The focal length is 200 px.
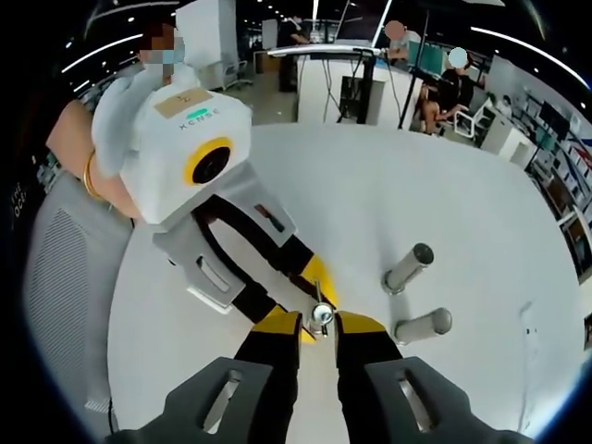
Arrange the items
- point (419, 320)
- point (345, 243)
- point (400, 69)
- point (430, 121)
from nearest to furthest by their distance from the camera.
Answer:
point (419, 320), point (345, 243), point (400, 69), point (430, 121)

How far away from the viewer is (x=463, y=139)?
5.691 ft

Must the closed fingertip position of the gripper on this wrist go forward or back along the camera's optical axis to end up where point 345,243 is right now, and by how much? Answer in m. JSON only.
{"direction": "forward", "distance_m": 0.085}

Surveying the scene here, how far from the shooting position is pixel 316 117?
1.657 metres

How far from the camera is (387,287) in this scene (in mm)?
177

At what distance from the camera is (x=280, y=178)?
0.270 meters

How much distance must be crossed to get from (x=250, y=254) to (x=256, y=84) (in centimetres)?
429.1

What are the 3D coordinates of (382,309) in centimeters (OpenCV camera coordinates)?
(7.1, 7.9, 16.7)

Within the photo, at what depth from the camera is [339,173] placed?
280mm

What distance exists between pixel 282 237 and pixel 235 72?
15.188ft

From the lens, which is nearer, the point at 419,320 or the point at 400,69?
the point at 419,320

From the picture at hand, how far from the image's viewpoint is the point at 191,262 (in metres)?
0.102

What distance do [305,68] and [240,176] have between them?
175.1 cm

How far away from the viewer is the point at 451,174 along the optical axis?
30.3cm

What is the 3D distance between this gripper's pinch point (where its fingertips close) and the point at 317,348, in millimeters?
49

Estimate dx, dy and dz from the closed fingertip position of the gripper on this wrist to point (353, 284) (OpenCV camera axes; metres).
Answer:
(0.040, -0.005, 0.057)

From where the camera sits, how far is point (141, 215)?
0.065 metres

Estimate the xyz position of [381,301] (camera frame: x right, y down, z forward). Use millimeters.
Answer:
(71, 72, 172)

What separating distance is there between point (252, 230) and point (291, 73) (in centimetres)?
353.1

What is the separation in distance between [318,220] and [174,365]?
229 mm

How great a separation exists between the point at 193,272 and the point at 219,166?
64 mm

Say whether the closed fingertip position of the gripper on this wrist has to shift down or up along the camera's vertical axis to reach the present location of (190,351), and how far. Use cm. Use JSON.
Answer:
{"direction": "down", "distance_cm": 5.8}

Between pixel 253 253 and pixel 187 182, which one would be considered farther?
pixel 253 253

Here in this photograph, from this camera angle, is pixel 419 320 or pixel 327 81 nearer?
pixel 419 320

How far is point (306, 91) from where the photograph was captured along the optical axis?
1.461 metres

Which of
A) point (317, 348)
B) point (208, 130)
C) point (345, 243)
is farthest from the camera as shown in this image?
point (345, 243)

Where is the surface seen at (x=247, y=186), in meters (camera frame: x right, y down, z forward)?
(-0.043, -0.028, 0.131)
